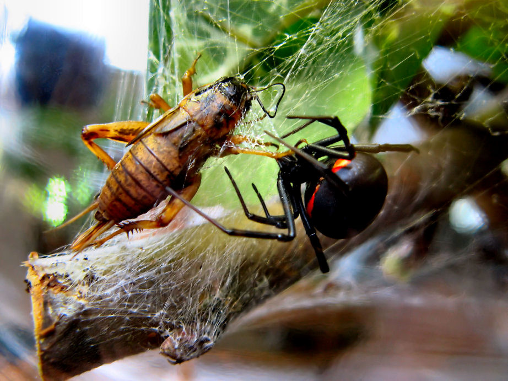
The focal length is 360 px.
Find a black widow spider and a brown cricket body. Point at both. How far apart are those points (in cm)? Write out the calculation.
Black widow spider: at (325, 191), depth ≈ 4.2 cm
Brown cricket body: at (166, 155), depth ≈ 4.4 cm
Offset in the image plane ≈ 2.0 cm
Depth offset = 4.4 − 4.2 = 0.2 cm
Distance = √(offset in the image plane² + depth offset²) = √(2.0² + 0.2²) = 2.0 cm
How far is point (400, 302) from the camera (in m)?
0.05
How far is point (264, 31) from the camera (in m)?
0.05
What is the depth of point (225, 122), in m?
0.05
